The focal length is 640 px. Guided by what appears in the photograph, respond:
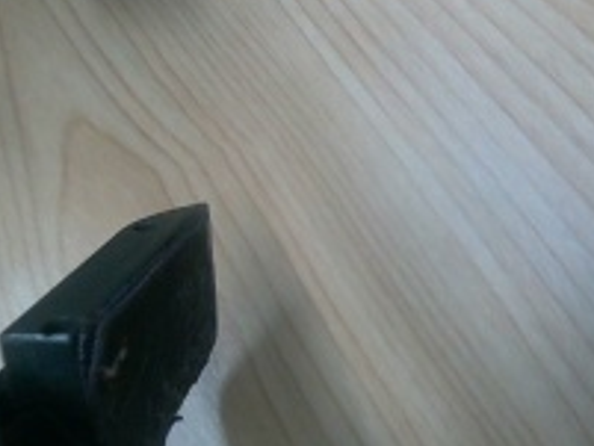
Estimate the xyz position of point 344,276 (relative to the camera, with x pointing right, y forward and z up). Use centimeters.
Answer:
(0.9, 11.5, -0.9)

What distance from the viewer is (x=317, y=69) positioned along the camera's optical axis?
5.42 inches

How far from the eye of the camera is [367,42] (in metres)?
0.14

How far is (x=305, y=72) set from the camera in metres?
0.14

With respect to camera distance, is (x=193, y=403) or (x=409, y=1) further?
(x=409, y=1)

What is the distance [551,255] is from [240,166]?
0.06 m

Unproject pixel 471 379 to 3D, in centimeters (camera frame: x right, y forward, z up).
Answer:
(2.9, 10.3, -2.6)

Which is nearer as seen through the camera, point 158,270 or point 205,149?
point 158,270

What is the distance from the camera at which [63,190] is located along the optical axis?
0.13 metres

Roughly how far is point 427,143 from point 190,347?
0.06 metres

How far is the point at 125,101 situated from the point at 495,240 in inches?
3.23

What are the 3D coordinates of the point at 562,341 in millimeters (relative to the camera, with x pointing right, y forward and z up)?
(44, 102, -20)

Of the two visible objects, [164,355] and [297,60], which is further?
[297,60]

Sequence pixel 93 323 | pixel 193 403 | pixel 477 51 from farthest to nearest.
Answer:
pixel 477 51 > pixel 193 403 > pixel 93 323

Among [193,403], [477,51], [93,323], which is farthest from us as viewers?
[477,51]

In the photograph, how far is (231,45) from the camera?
0.474ft

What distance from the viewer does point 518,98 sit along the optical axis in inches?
4.95

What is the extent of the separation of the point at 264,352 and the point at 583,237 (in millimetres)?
60

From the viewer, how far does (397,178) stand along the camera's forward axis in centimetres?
12.3

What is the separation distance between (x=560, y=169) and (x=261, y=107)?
0.202 ft

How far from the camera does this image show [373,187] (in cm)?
12.3

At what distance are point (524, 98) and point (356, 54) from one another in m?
0.04

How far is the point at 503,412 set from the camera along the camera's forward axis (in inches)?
3.93
